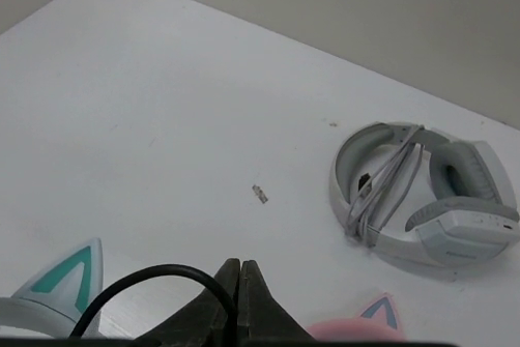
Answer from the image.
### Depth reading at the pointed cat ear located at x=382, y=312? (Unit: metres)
The pointed cat ear located at x=382, y=312 sits about 0.431 m away.

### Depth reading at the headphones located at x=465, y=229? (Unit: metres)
The headphones located at x=465, y=229 sits about 0.416 m away.

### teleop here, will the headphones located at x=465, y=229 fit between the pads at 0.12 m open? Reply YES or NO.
NO.

